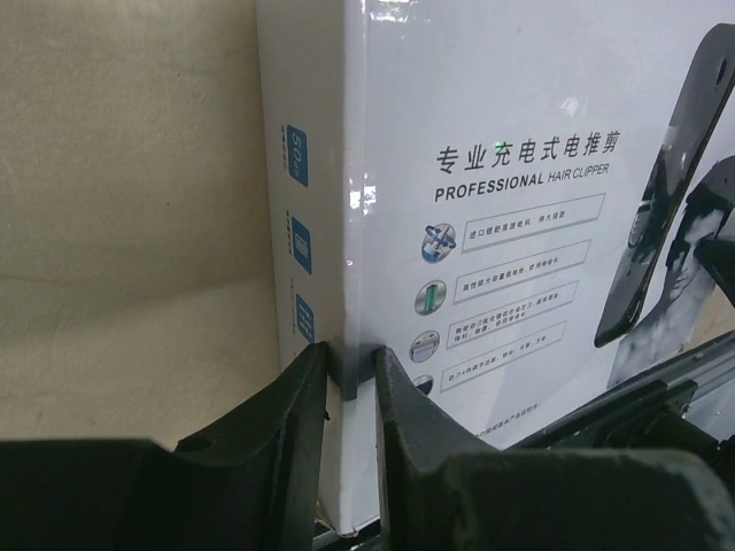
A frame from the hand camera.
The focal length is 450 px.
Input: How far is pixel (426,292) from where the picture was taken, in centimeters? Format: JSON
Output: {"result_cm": 14.3}
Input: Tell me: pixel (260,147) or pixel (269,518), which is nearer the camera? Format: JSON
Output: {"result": "pixel (269,518)"}
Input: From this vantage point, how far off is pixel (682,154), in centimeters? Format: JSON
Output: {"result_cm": 18.7}
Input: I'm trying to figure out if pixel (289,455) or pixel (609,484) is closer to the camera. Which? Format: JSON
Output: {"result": "pixel (609,484)"}
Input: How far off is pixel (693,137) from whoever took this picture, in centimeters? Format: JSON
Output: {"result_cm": 18.5}
